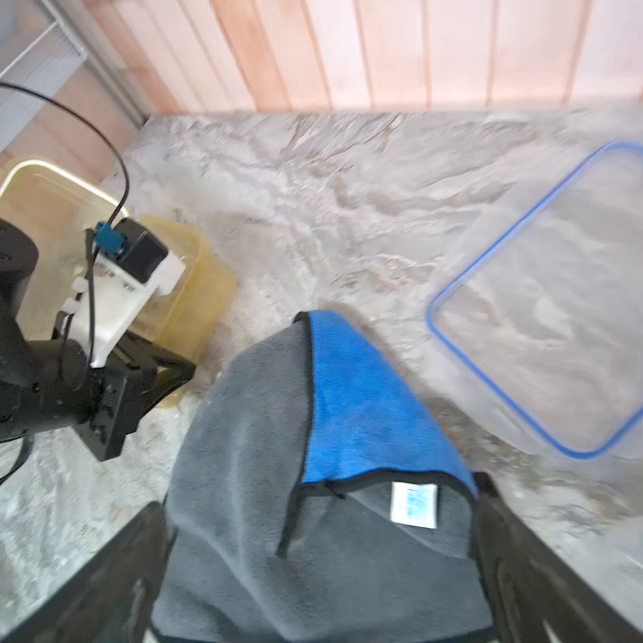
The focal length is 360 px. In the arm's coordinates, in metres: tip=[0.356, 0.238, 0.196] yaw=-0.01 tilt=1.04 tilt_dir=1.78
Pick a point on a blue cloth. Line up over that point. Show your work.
Blue cloth: pixel (373, 430)
Spot straight below the gripper: (414, 536)
Error right in the image ≈ -0.021 m
Error up in the image ≈ 0.061 m
Image right, in the arm's axes = (cos(yaw), sin(yaw)) = (cos(-0.01), sin(-0.01)) = (1.000, -0.010)
Image up, in the arm's axes = (-sin(yaw), cos(yaw)) = (0.010, 1.000)
Move = error right × image right + error up × image up = -0.021 × (1.000, -0.010) + 0.061 × (0.010, 1.000) = (-0.020, 0.061) m
Target = tip + move = (0.356, 0.238) + (-0.020, 0.061) = (0.336, 0.299) m
Distance to move = √((-0.020)² + 0.061²) = 0.064 m
Already lined up (within 0.02 m)? 0.064 ≥ 0.02, so no
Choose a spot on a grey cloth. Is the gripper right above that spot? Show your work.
Grey cloth: pixel (366, 579)
Spot straight below the gripper: (414, 536)
Error right in the image ≈ -0.038 m
Error up in the image ≈ -0.022 m
Image right, in the arm's axes = (cos(yaw), sin(yaw)) = (cos(-0.01), sin(-0.01)) = (1.000, -0.010)
Image up, in the arm's axes = (-sin(yaw), cos(yaw)) = (0.010, 1.000)
Move = error right × image right + error up × image up = -0.038 × (1.000, -0.010) + (-0.022) × (0.010, 1.000) = (-0.038, -0.022) m
Target = tip + move = (0.356, 0.238) + (-0.038, -0.022) = (0.318, 0.216) m
Distance to move = √((-0.038)² + (-0.022)²) = 0.044 m
Lined up (within 0.02 m)? 0.044 ≥ 0.02, so no
